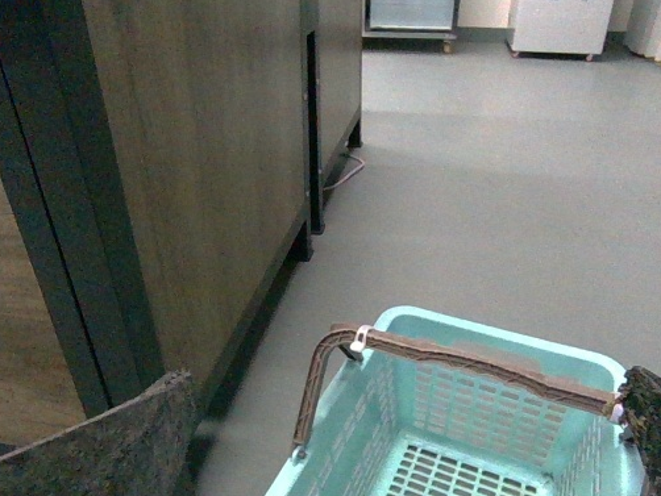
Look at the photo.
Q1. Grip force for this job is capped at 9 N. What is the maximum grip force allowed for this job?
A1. 9 N

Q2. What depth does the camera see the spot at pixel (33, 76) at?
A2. The estimated depth of the spot at pixel (33, 76) from the camera is 32.2 cm.

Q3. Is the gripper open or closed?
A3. The gripper looks open, with its dark fingers far apart at the left and right edges.

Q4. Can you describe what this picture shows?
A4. An empty teal shopping-style basket with a brown handle sits on a grey floor beside wood-panelled furniture with dark frames, with pale wheeled units further back.

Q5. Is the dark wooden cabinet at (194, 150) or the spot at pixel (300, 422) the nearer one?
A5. Between the dark wooden cabinet at (194, 150) and the spot at pixel (300, 422), the lens is nearest to the spot at pixel (300, 422).

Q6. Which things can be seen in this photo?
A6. A teal plastic basket with a brown handle, wood-panelled units with dark frames, a cable on a grey floor, pale wheeled units in the background, and dark gripper parts at the edges.

